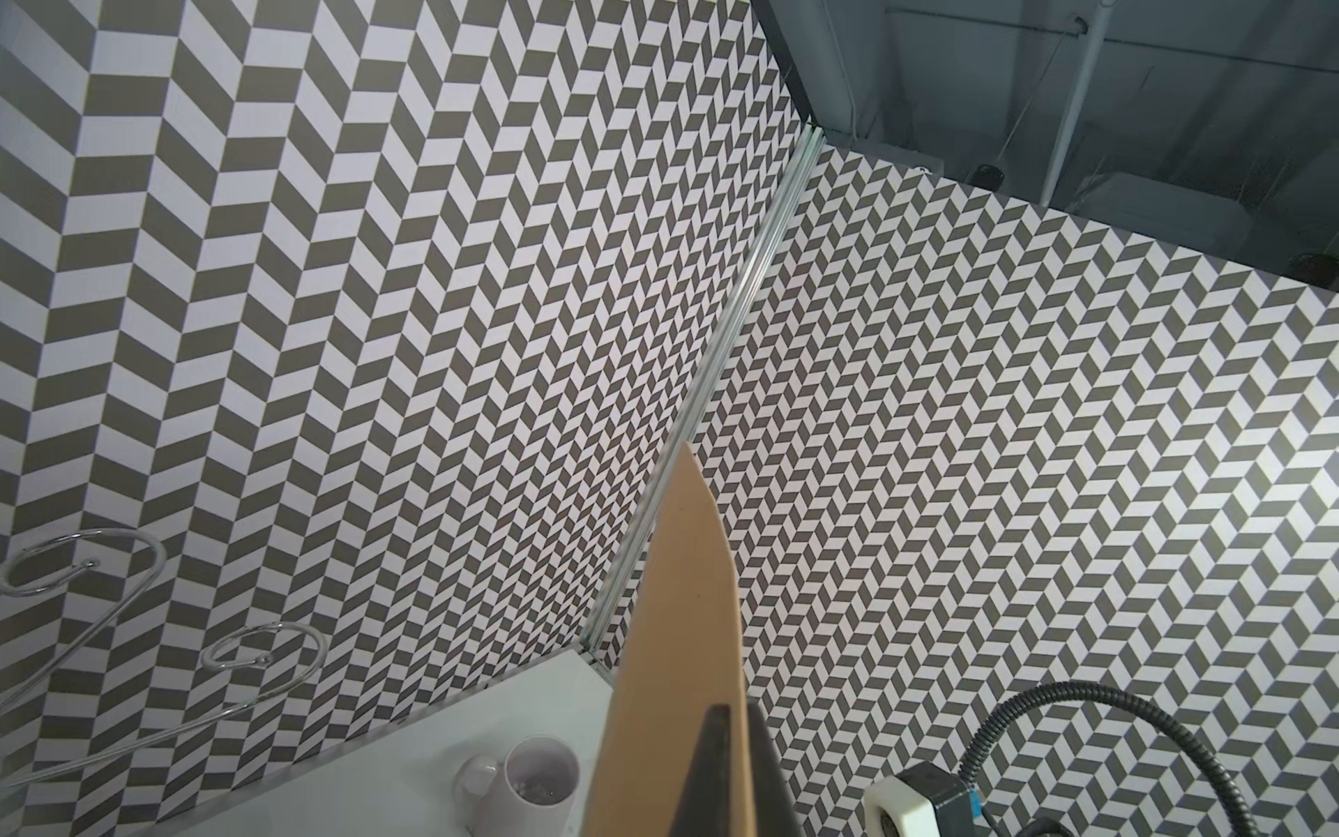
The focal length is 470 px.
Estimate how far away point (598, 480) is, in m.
0.733
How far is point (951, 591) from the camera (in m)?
0.656
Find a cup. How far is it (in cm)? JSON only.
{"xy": [532, 809], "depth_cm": 50.3}
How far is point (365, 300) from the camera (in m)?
0.380
